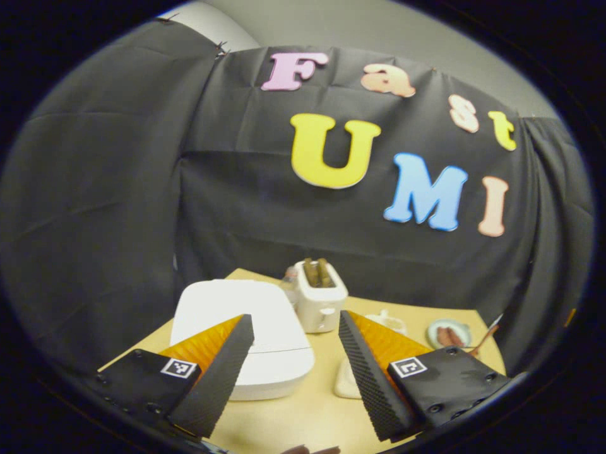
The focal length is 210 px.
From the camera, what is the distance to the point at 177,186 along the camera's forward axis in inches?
33.25

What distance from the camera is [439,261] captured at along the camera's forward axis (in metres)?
0.736

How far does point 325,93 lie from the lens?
0.667 meters

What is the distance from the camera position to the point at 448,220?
68.5 cm

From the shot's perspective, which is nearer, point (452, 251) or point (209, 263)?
point (452, 251)

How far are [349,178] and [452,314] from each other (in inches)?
33.07

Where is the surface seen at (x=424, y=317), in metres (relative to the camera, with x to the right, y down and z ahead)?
(0.511, 0.420, 0.645)

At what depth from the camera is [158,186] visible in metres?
0.729

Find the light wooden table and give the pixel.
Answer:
(294, 416)

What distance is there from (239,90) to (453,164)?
1030 millimetres

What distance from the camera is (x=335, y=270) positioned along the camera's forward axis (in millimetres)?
824

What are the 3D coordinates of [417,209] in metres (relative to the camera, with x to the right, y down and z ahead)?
(0.459, -0.083, 0.711)

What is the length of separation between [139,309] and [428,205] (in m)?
1.426

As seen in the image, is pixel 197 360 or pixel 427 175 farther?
pixel 427 175

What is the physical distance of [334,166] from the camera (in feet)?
2.413

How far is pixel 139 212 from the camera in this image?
0.660m

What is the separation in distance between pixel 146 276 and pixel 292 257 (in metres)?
0.729

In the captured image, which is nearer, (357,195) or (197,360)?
(197,360)
